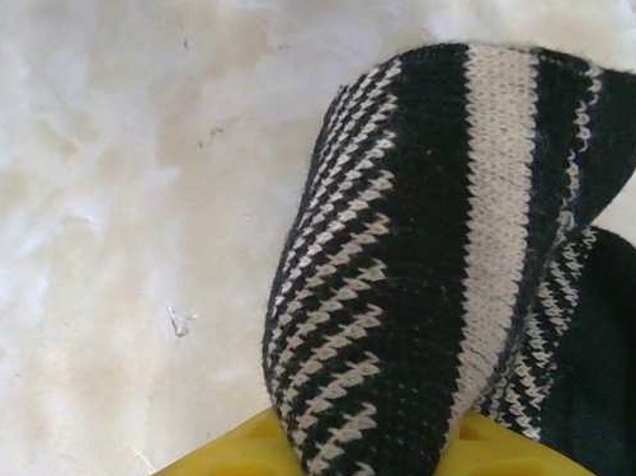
What's the z-distance of the pale marbled worktop at (84, 259) from the camera? Round it. About 13 centimetres from the camera.
What is the Euclidean distance between the spot at pixel (235, 118) and the pale marbled worktop at (84, 259)? Round it. Straight line: 6 centimetres.
how far away is the spot at pixel (250, 135) from the camera in this shot
Round it. That's 15 centimetres.
Checking: how far is the spot at pixel (198, 211) from my camera right now? Round it. That's 14 centimetres.
Distance of the spot at pixel (50, 222) relative to the spot at pixel (311, 137)? Round it. approx 7 centimetres
How far is the spot at pixel (198, 211) to the spot at pixel (250, 135)? Round it. Roughly 3 centimetres in a straight line.
Pick the nearer of the spot at pixel (38, 182) and the spot at pixel (617, 14). Closer: the spot at pixel (38, 182)
